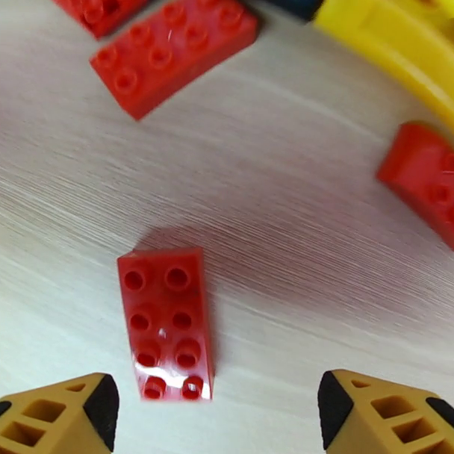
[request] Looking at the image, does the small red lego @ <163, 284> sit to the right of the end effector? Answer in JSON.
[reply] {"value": false}
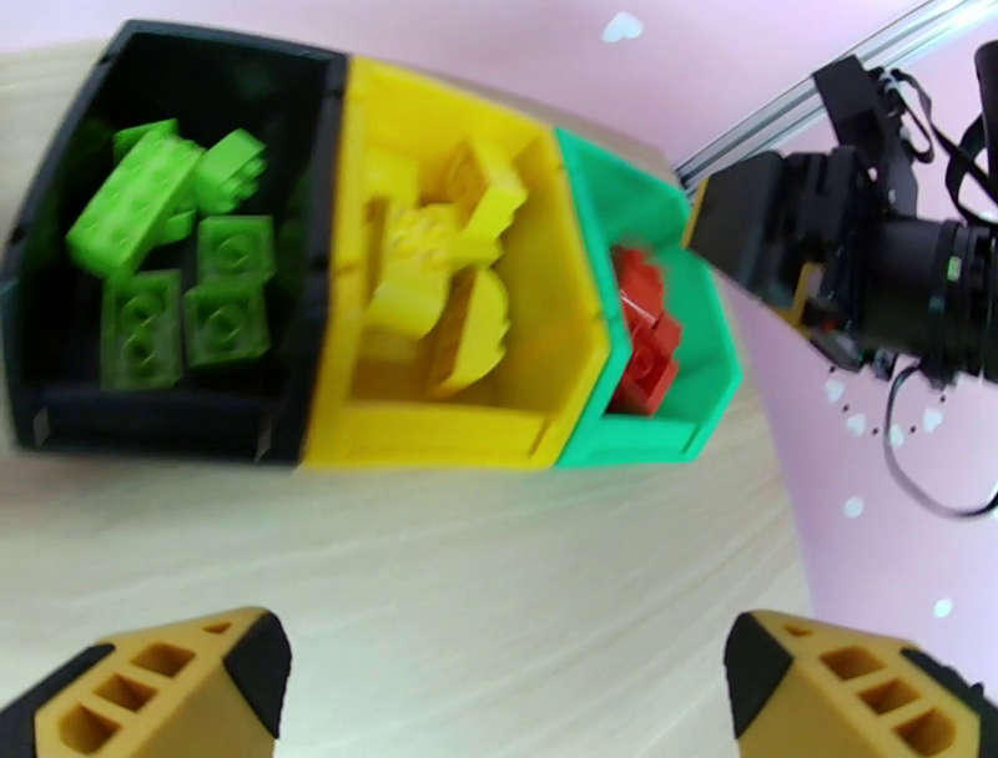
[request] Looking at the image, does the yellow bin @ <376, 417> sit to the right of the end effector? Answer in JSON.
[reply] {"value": false}
